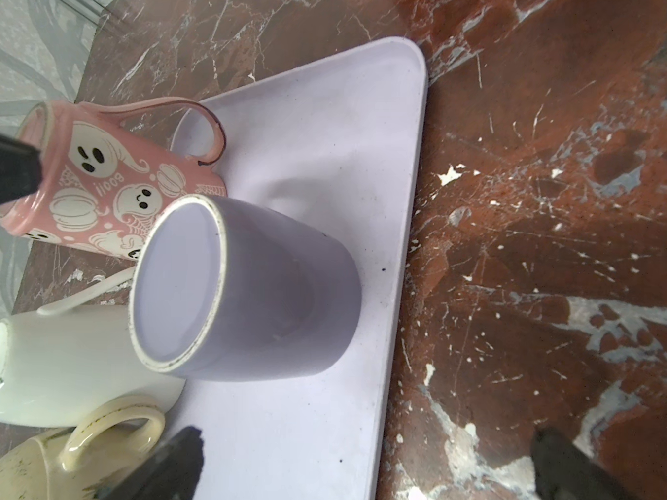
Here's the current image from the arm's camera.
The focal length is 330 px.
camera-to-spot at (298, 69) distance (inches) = 10.1
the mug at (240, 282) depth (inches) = 5.3
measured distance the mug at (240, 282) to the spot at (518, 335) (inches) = 4.8
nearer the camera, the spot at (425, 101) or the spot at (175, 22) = spot at (425, 101)
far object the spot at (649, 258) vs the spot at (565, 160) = spot at (565, 160)
